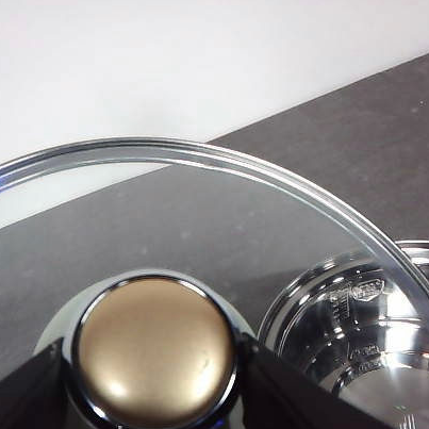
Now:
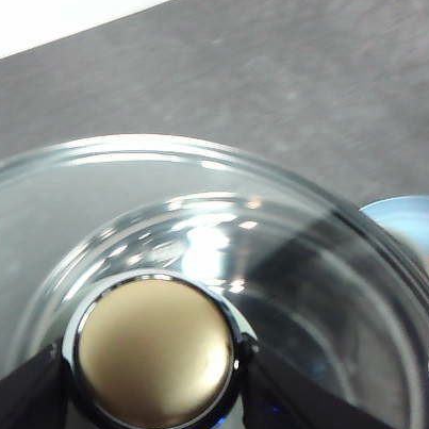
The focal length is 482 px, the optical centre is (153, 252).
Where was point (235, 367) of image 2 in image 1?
moved
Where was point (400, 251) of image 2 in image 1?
out of view
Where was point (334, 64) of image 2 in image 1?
out of view
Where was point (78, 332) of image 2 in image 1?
moved
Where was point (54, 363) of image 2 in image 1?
on the gripper
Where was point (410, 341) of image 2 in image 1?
out of view
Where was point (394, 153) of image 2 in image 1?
out of view
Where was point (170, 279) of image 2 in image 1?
moved
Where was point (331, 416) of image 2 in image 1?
on the gripper
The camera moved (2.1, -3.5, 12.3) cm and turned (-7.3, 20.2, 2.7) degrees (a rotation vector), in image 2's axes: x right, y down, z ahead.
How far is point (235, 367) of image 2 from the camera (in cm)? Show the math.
Match in image 1: it moved, so can't triangulate
Depth: about 11.2 cm
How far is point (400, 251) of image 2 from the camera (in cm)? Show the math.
Match in image 1: out of view, so can't triangulate
Depth: about 16.9 cm
